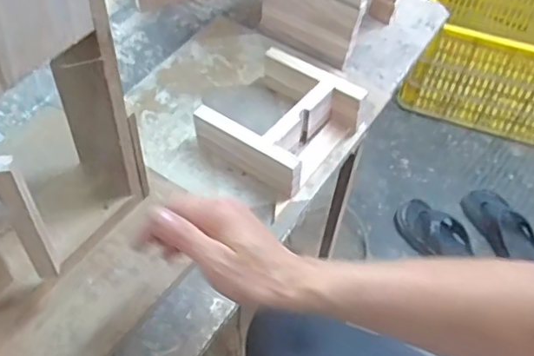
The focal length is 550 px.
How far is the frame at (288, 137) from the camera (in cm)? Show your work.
Opposite edges: (203, 99), (317, 169)
True size ≈ 16.9 cm
Size in pixels = √((317 - 203)² + (169 - 99)²) = 134 px
Depth = focal length × true size / size in pixels = 550 × 16.9 / 134 = 69.4 cm
